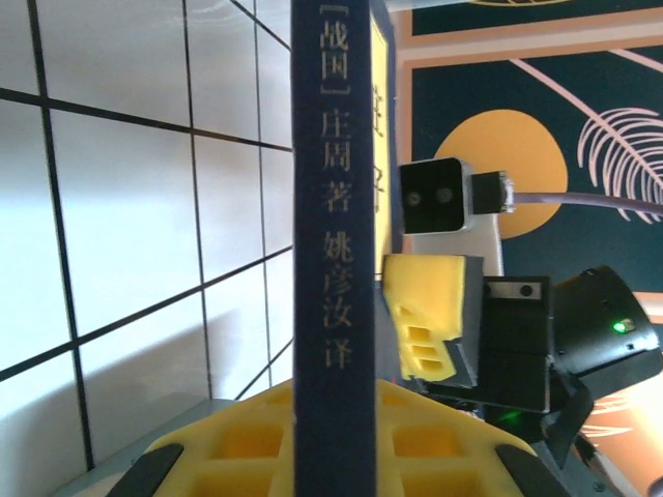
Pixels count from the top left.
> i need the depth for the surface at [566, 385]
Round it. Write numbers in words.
twenty-five centimetres
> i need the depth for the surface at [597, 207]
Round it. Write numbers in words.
fifty-four centimetres
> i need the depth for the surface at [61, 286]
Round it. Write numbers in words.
seventeen centimetres
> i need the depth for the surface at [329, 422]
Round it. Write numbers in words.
five centimetres
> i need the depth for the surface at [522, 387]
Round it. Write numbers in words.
eighteen centimetres
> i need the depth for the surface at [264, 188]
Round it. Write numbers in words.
thirty-six centimetres
